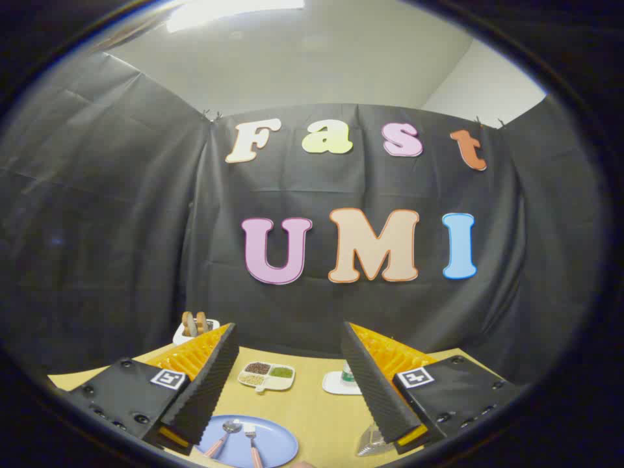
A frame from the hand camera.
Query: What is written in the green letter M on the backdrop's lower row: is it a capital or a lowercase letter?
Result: The M is a capital, but it is beige with an orange edge, not green.
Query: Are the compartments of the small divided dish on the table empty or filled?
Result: The compartments are filled with small bits of food-like material in different colours.
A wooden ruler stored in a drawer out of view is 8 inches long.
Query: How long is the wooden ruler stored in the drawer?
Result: 8 inches
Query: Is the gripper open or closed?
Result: It is open.
Query: Looking at this photo, what's the depth of the spot at x=338, y=385 (meters)? Round it.
Result: Roughly 0.46 m from the viewpoint.
